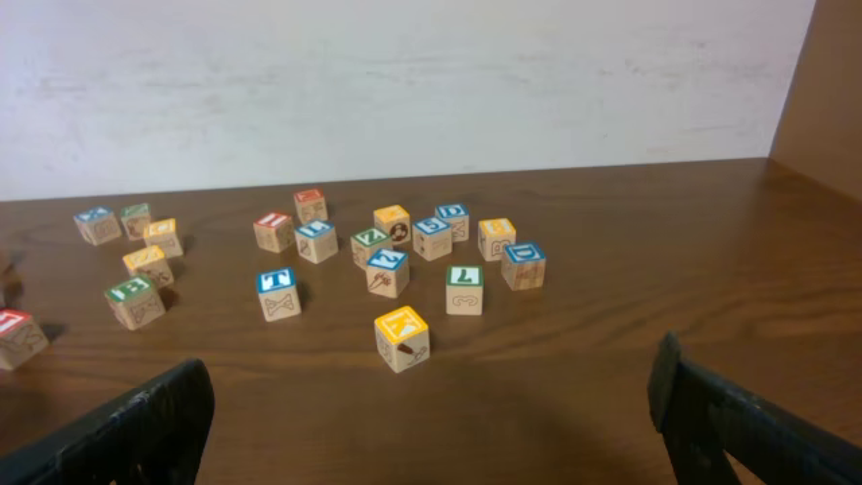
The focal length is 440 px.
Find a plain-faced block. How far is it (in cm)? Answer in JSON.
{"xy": [521, 267], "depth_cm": 37.8}
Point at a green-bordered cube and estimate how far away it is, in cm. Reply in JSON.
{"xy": [372, 240], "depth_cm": 41.6}
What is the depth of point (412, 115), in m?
0.582
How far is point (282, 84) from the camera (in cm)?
54.8
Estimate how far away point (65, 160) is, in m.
0.571
